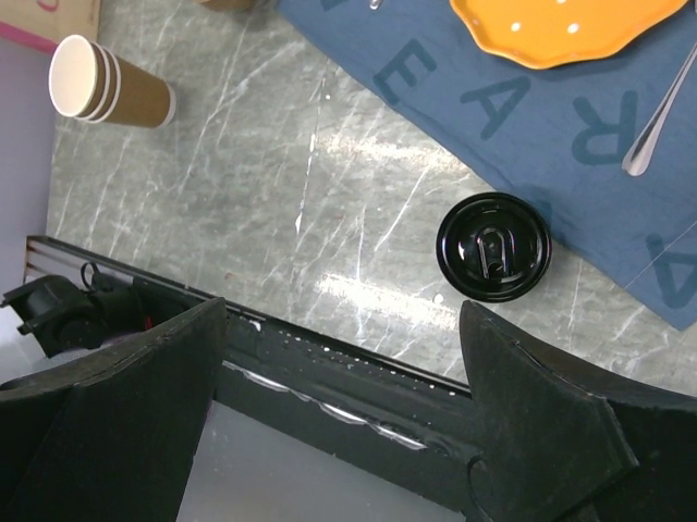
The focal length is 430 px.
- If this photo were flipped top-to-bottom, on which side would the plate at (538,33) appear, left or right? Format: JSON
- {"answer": "right"}
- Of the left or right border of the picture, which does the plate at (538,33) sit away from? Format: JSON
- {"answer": "left"}
